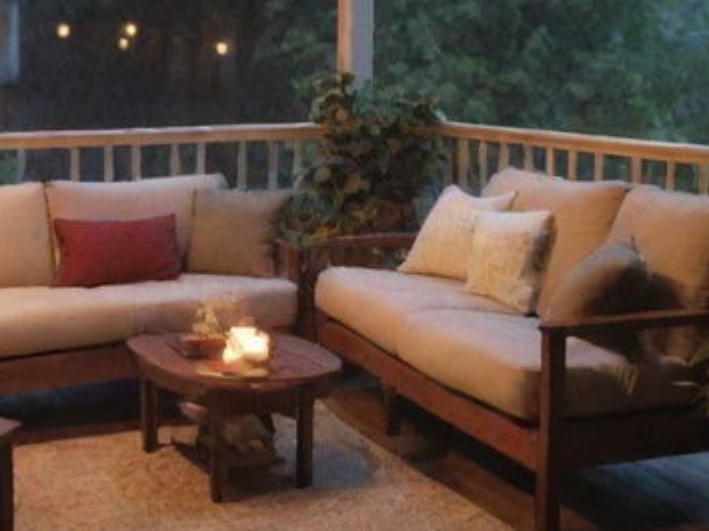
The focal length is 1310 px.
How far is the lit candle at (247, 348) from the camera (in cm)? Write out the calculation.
Edge pixels: (224, 346), (272, 346)
True size ~ 14.9 cm
Size in the image = 272 - 224 = 48 px
Depth = focal length * true size / size in the image = 1310 * 14.9 / 48 = 406.6 cm
